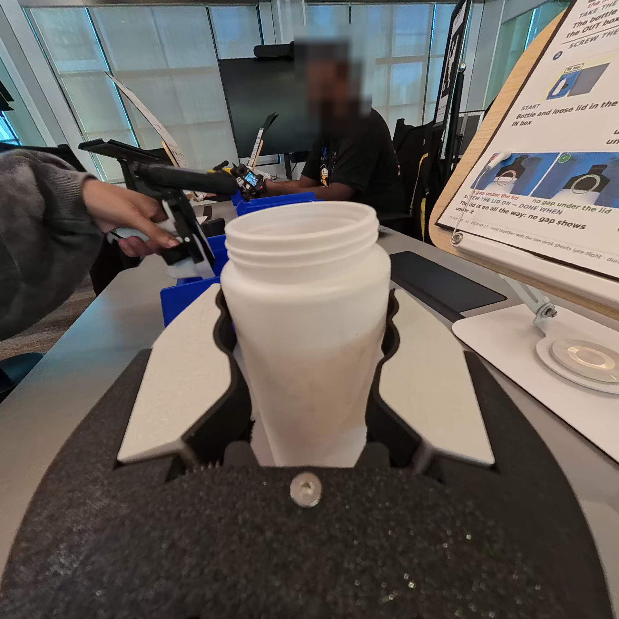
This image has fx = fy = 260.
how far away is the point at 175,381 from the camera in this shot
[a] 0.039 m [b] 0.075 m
b

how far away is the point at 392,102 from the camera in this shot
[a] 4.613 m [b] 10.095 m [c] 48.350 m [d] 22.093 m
a

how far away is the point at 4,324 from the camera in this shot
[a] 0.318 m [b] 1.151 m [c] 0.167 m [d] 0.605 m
a

